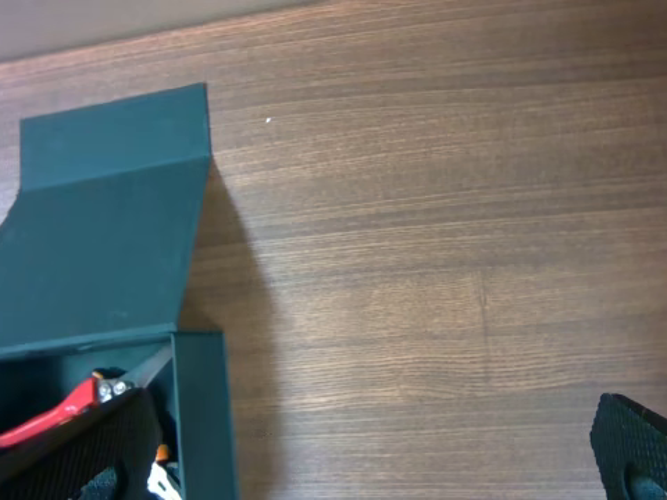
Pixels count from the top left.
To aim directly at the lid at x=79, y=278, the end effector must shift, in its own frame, down.
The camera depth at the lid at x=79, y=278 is 36 cm.
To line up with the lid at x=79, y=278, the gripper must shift left.
